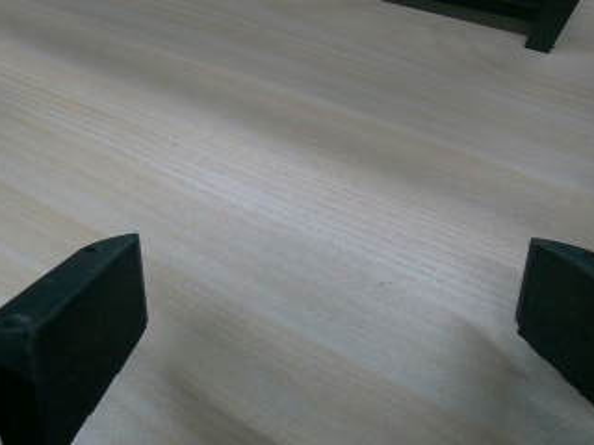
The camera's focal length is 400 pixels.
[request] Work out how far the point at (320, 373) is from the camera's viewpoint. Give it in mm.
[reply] 100
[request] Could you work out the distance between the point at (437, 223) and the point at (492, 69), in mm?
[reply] 82
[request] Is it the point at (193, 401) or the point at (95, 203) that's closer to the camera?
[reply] point at (193, 401)
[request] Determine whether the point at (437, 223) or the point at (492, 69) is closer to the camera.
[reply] point at (437, 223)
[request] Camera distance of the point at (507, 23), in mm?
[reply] 175
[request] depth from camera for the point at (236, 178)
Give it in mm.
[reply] 134
